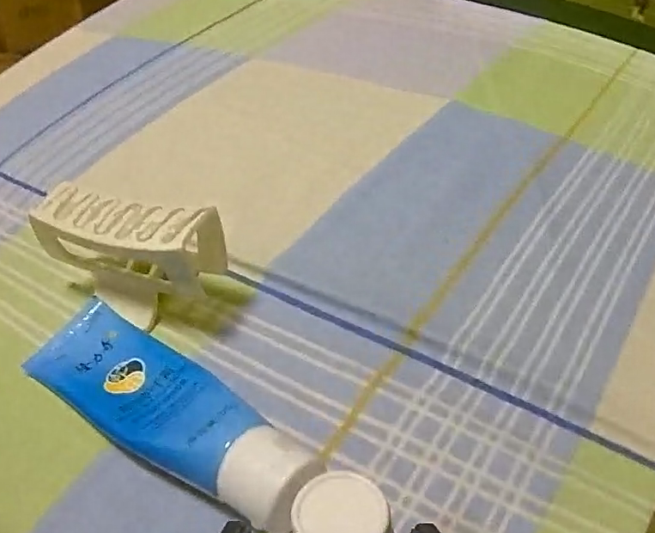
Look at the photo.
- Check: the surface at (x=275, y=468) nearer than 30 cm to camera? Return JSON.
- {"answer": true}
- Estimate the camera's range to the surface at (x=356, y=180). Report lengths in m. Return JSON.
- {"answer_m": 0.317}
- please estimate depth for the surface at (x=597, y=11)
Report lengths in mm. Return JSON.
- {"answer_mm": 425}
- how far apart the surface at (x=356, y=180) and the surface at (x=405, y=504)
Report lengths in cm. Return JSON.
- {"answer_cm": 17.1}
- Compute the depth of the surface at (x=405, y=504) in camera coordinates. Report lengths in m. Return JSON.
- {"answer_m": 0.195}
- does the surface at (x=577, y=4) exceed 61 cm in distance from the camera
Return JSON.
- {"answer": false}
